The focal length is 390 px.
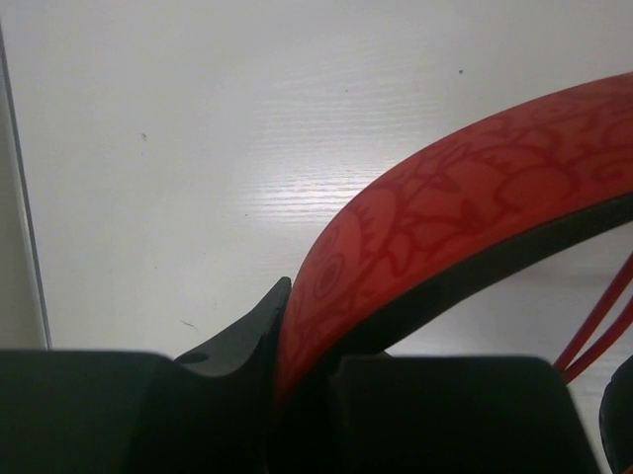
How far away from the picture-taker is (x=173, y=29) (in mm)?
317

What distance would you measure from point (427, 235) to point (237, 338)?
0.152 ft

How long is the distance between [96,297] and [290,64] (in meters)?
0.287

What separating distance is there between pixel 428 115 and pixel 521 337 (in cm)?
16.6

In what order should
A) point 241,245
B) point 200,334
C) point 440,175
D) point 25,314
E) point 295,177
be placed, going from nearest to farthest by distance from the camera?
point 440,175 < point 295,177 < point 241,245 < point 200,334 < point 25,314

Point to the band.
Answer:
[444, 207]

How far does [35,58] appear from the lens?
36.5 cm

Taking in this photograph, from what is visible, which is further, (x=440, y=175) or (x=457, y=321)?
(x=457, y=321)

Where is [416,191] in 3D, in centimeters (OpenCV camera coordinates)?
(2.0, -1.0, 7.6)

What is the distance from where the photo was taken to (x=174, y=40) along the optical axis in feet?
1.042

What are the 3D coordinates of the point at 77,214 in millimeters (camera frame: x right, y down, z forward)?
(-232, -25, 374)

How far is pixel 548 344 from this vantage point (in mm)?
262

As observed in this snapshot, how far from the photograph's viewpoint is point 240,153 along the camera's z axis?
0.313 m

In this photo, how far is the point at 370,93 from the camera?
27.6 centimetres

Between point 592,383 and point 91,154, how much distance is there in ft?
1.456

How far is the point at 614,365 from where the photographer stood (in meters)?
0.251

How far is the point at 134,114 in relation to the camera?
33.9 cm

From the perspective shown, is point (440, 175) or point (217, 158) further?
point (217, 158)
